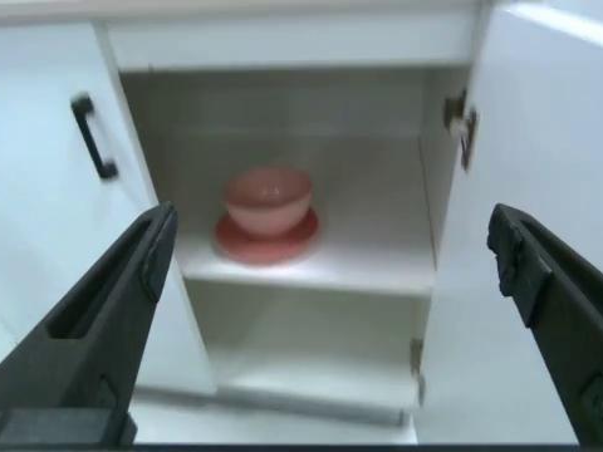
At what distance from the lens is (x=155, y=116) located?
101.6 centimetres

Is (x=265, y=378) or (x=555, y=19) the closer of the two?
(x=555, y=19)

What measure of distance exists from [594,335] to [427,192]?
65.0 cm

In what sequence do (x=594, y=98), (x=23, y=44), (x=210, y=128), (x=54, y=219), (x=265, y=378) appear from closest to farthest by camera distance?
(x=594, y=98)
(x=23, y=44)
(x=54, y=219)
(x=265, y=378)
(x=210, y=128)

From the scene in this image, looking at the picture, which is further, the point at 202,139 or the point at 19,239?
the point at 202,139

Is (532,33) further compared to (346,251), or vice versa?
(346,251)

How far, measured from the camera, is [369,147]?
0.86 metres

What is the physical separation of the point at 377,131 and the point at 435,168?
0.35 meters

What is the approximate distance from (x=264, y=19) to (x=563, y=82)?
26.1 cm

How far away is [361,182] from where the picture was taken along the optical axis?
2.497 ft

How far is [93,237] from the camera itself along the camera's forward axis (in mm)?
587

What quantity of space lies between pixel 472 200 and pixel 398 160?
1.421 ft

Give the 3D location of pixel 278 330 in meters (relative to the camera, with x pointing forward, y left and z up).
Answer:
(0.853, 0.049, -0.220)

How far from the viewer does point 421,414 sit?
0.65 meters

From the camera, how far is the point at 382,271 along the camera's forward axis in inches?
22.87

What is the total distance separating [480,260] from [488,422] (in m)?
0.16

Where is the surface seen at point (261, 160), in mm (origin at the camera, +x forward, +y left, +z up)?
(866, 84, 139)

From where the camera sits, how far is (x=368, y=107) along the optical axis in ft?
3.01

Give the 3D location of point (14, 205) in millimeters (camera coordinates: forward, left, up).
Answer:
(576, 406, 29)

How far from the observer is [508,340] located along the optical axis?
33.6cm

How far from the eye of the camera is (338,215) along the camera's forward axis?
689 millimetres

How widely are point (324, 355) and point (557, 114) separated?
644 mm

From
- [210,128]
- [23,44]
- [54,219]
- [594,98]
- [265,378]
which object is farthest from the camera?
[210,128]
